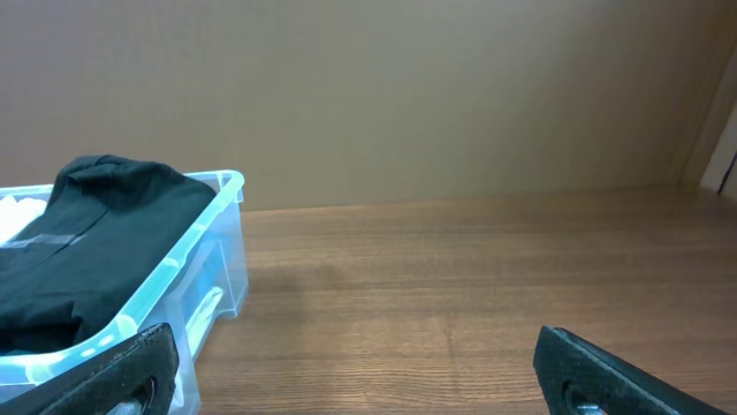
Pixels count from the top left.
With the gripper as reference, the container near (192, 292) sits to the left.
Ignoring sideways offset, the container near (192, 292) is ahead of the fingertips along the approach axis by 17.6 cm.
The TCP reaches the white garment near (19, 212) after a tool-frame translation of 34.8 cm to the left, 8.8 cm down and 26.0 cm forward.
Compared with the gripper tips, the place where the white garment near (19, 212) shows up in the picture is higher.
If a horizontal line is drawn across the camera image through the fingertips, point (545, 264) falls above it.
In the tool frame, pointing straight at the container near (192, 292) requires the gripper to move down.
